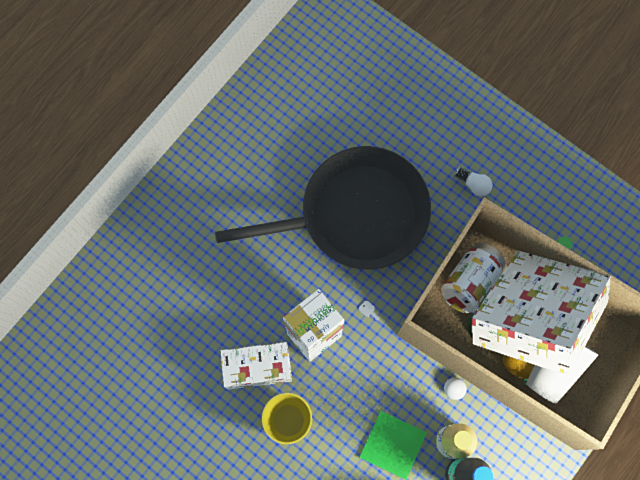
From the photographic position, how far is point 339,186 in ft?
5.893

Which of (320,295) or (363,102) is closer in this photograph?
(320,295)

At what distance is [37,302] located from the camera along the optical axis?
5.734 ft

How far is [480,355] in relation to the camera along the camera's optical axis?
1.722 metres

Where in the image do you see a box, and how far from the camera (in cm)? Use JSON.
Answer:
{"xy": [256, 365], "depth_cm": 164.7}

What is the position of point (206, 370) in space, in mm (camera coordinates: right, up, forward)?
(-209, -240, 1718)

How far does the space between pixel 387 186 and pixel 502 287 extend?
1.079ft

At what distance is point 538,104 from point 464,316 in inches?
43.77

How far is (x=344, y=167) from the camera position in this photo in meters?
1.798

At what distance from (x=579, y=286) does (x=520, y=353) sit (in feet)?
0.522

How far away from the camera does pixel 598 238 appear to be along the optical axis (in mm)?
1777

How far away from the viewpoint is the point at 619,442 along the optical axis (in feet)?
7.986

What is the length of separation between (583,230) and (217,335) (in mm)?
721

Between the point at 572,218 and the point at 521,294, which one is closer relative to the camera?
the point at 521,294

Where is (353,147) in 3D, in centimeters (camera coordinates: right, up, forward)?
(6.4, 17.5, 177.2)

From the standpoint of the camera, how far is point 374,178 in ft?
5.906

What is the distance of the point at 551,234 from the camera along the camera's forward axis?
177.9 cm

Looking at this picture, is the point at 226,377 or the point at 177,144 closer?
the point at 226,377
